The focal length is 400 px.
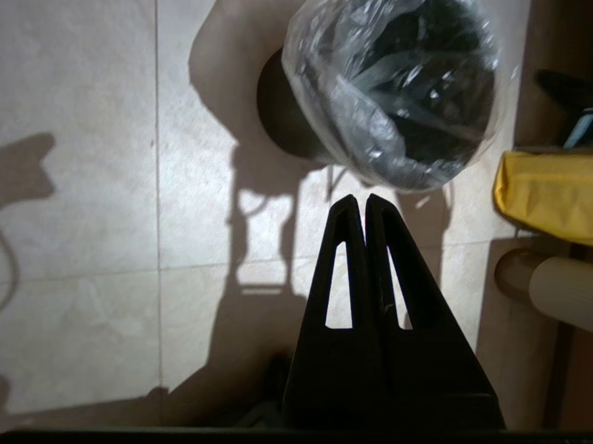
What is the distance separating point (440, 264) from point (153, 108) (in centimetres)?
69.0

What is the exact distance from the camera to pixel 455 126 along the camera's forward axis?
516 millimetres

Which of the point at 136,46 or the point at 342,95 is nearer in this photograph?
the point at 342,95

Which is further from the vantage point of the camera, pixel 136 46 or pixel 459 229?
pixel 459 229

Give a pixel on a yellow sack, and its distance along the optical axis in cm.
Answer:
(591, 203), 77.6 cm

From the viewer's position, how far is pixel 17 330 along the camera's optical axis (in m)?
0.569

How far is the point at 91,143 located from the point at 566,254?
1.229 m

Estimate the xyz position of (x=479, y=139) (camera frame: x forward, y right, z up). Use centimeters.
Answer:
(49.9, 23.2, 10.7)

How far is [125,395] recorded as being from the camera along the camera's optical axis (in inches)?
25.48

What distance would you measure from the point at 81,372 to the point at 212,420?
0.756ft

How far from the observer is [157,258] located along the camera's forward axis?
63.7 cm

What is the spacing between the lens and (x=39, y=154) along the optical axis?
0.550 meters

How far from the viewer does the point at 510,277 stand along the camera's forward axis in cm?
97.9

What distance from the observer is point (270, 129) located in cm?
67.1

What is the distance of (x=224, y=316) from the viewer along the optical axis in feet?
2.299

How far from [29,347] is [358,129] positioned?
544mm

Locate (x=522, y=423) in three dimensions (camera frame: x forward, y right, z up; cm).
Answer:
(115.5, 68.1, -61.5)
